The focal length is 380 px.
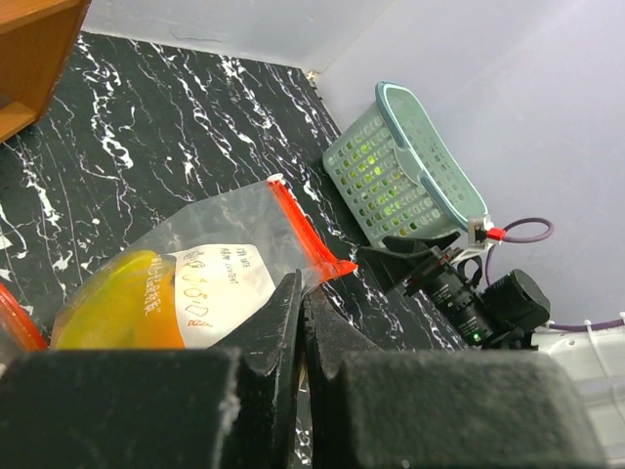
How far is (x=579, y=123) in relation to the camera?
67.3 centimetres

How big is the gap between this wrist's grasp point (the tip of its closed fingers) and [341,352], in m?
0.073

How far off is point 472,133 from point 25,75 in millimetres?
738

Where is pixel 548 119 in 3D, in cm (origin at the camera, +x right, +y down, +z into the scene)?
(44.9, -21.7, 69.9)

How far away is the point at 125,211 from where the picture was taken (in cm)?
39.4

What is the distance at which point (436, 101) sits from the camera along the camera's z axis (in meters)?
0.802

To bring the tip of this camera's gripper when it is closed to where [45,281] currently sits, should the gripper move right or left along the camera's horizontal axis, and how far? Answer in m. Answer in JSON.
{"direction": "left", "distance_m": 0.213}

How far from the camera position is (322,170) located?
71.4 centimetres

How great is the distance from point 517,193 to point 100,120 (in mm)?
728

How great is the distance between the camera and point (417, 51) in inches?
31.66

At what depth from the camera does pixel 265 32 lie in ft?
2.282

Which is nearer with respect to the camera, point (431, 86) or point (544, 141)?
point (544, 141)

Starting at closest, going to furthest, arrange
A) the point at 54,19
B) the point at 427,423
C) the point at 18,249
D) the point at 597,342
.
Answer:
1. the point at 427,423
2. the point at 54,19
3. the point at 18,249
4. the point at 597,342

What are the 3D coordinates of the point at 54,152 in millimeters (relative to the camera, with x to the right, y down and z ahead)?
(-246, -82, 370)

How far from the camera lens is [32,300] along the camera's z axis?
300 mm

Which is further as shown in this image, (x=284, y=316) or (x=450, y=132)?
(x=450, y=132)

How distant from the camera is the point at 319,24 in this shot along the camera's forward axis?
2.519 feet

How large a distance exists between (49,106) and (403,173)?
0.462m

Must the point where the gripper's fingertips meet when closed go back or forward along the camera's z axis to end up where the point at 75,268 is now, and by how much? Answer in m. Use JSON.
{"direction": "forward", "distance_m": 0.184}

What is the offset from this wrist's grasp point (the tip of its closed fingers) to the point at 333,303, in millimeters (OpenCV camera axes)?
(42, 77, 405)

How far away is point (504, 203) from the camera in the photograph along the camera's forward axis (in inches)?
30.20

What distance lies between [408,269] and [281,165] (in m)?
0.263

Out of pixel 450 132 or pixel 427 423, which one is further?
pixel 450 132

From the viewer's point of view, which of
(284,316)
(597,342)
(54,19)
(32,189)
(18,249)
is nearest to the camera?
(284,316)

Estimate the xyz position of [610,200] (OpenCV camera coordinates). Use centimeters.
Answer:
(54.1, -6.4, 66.8)

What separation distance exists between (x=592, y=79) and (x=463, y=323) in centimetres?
49.8

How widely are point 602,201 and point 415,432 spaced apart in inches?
32.88
